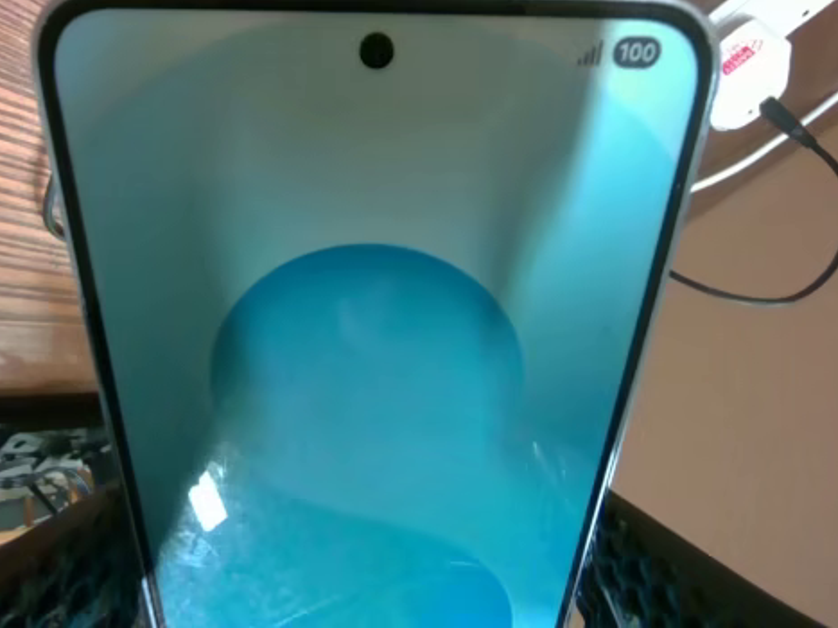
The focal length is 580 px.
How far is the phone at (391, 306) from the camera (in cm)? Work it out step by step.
Physical size ≈ 6.7 cm
Edges: (85, 306), (654, 306)
Size in pixels = 654 - 85 = 569 px
Distance from the camera = focal length * physical size / size in pixels = 580 * 6.7 / 569 = 6.8 cm
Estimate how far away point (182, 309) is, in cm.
6.9
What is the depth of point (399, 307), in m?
0.07
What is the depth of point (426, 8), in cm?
5.6
